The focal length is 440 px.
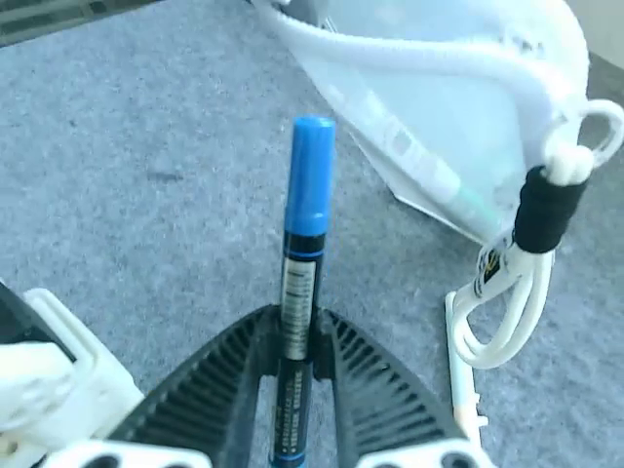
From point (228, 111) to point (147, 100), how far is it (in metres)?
0.082

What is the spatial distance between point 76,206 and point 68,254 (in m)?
0.047

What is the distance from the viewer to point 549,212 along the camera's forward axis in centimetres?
13.8

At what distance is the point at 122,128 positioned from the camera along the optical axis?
397 millimetres

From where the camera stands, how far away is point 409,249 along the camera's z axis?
1.020 feet

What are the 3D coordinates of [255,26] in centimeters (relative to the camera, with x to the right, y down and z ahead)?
(-7.8, -24.1, 51.1)

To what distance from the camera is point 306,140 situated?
0.101 m

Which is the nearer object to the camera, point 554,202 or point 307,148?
point 307,148

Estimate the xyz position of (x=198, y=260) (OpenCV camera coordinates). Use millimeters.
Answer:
(-87, 18, 306)

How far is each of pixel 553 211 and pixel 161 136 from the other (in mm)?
340

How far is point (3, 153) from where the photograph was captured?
1.237 ft

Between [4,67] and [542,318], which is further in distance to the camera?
[4,67]

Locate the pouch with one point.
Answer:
[440, 128]

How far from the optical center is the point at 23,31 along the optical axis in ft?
1.799

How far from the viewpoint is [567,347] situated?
0.265 meters

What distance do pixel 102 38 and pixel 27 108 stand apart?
0.439 feet

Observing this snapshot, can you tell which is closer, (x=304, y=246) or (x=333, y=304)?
(x=304, y=246)

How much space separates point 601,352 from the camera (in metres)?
0.263
